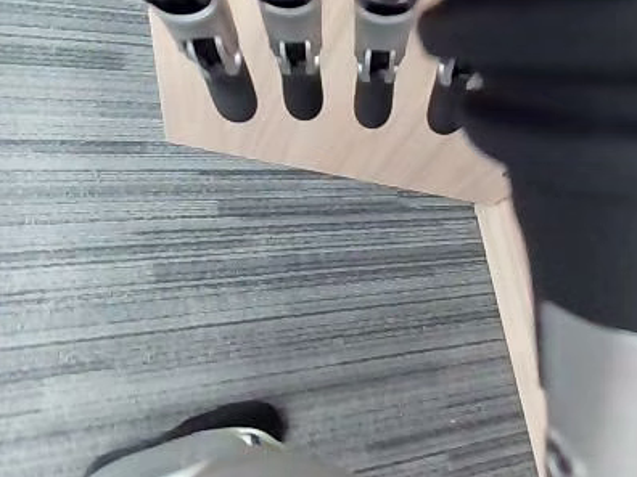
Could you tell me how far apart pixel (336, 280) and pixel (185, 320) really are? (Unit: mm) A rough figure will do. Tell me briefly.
Looks like 177mm.
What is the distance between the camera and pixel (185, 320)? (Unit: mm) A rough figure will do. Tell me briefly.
557mm, roughly.
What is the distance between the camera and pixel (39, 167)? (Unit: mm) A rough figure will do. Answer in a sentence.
Pixel (39, 167) sits about 572mm away.
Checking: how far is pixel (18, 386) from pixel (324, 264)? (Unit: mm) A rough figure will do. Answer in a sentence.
The distance is about 326mm.
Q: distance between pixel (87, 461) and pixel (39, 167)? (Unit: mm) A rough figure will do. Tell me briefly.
312mm or so.
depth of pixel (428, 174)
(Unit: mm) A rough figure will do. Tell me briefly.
Somewhere near 558mm.
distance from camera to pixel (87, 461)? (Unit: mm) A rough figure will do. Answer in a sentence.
Its depth is about 503mm.
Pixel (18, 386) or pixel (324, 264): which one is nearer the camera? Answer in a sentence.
The closer one is pixel (18, 386).
